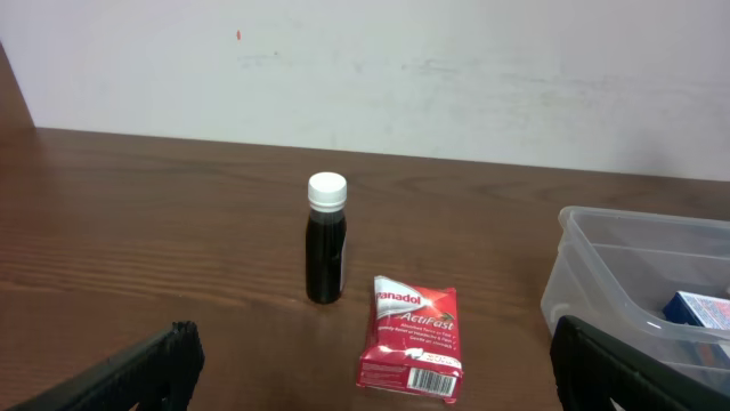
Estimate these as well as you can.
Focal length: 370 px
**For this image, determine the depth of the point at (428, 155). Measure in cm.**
Approximately 62.1 centimetres.

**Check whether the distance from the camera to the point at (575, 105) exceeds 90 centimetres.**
No.

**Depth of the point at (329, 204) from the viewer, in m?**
Approximately 0.282 metres.

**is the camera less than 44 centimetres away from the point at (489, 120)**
No.

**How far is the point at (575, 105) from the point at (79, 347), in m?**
Approximately 0.669 metres.

